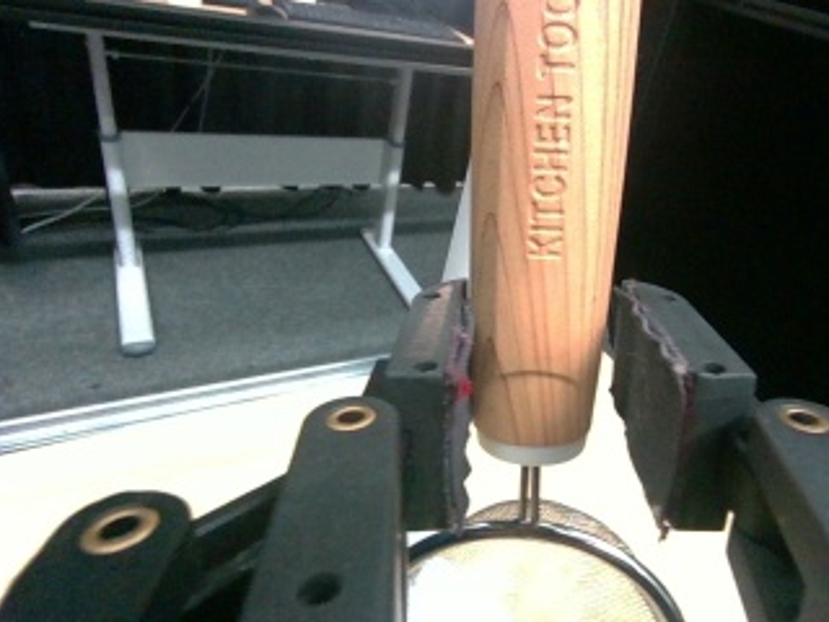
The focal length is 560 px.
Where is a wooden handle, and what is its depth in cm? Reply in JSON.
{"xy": [555, 50], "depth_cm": 7.9}
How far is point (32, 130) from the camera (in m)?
1.675
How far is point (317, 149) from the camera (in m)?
1.711
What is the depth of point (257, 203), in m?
2.119
